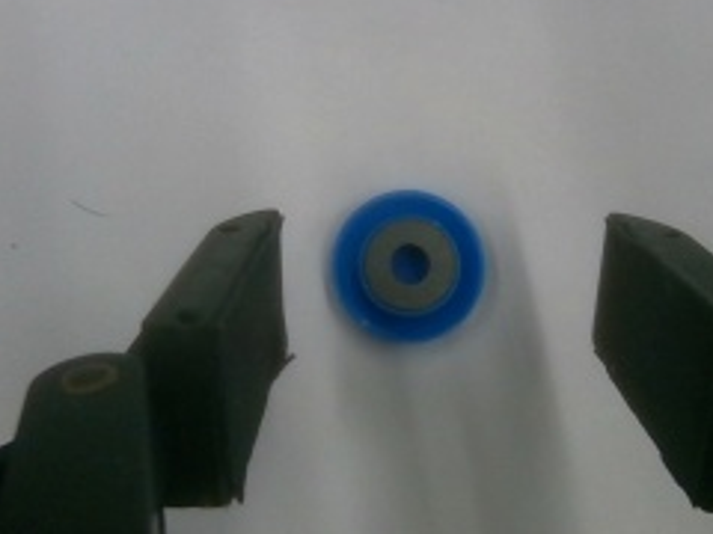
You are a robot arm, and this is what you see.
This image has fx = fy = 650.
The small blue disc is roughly 3.0 cm across.
